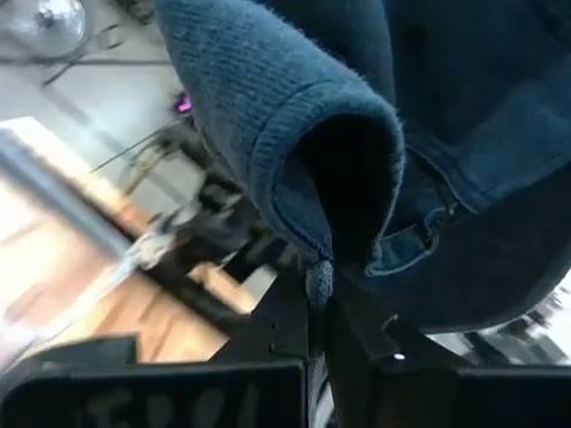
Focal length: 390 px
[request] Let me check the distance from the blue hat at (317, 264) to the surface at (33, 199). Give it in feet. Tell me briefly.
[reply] They're about 2.3 feet apart.
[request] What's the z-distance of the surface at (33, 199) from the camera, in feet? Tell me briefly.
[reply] Maybe 2.1 feet.
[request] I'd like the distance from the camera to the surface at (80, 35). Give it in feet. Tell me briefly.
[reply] 8.5 feet, roughly.
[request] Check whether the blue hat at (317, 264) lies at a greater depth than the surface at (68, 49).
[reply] Nope
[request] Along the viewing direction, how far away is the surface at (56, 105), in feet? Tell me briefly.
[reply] That's 8.5 feet.
